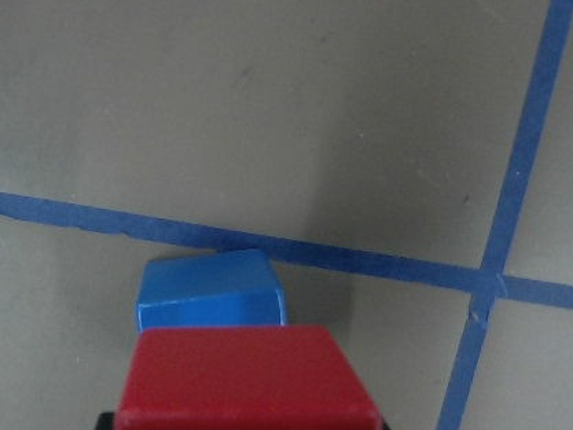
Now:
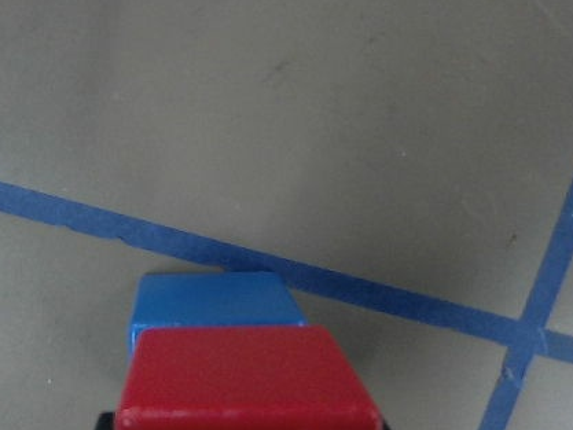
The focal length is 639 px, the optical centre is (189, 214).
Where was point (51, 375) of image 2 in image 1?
[78, 354]
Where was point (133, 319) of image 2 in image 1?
[139, 302]
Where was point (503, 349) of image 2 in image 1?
[468, 296]
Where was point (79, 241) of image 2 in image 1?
[89, 238]
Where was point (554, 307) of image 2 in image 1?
[509, 255]
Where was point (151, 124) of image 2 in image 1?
[140, 132]
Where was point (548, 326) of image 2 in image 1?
[506, 272]
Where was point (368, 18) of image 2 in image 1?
[318, 21]
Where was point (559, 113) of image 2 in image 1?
[496, 85]
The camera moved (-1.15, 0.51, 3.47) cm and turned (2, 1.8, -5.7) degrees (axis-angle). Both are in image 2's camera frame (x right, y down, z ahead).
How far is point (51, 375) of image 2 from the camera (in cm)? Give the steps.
Match in image 1: (78, 354)
Lens distortion: small
With the camera's turn undone = (78, 354) rotated by (-2, -1.8, 5.7) degrees = (42, 366)
Disparity in x = 42 - 51 = -9 px, too small to triangulate
Estimated depth ≈ 22.7 cm
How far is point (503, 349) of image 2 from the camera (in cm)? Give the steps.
Match in image 1: (468, 296)
Lens distortion: small
With the camera's turn undone = (468, 296) rotated by (-2, -1.8, 5.7) degrees = (435, 344)
Disparity in x = 435 - 503 = -68 px
Pixels from centre = 435 - 189 = 246 px
Depth = (focal length · move right - pixels from centre · move ahead) / disparity = (639 · (-1.15) - 246 · 3.47) / (-68) = (-734.85 - 853.62) / (-68) = -1588.47 / (-68) = 23.4 cm
